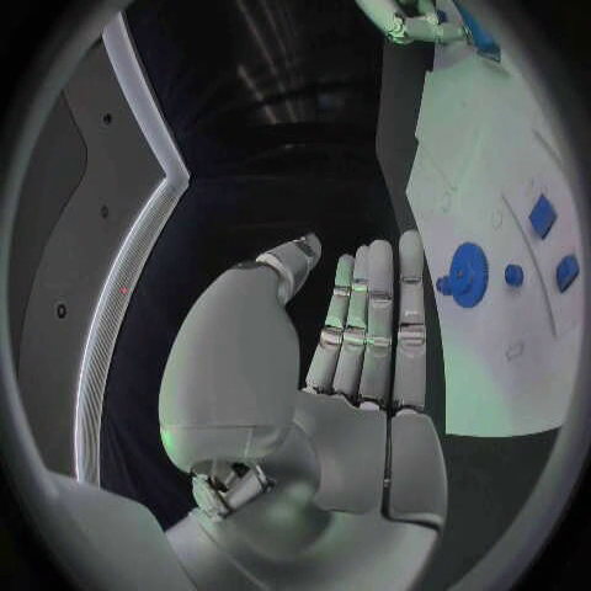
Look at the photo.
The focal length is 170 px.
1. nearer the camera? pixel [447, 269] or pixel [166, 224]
Pixel [447, 269].
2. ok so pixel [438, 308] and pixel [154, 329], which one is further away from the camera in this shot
Pixel [154, 329].
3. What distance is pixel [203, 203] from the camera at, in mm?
1017 mm.
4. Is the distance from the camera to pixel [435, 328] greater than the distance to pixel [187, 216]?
No.
